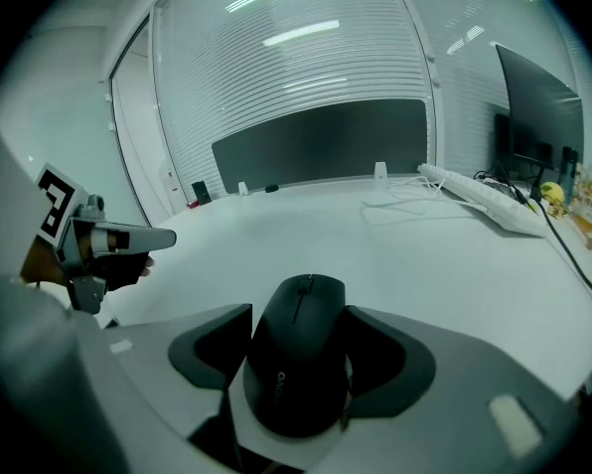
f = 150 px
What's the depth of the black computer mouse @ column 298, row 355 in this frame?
roughly 7.5 centimetres
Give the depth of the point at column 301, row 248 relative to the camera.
roughly 19.9 centimetres
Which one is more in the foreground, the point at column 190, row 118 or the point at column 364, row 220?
the point at column 364, row 220
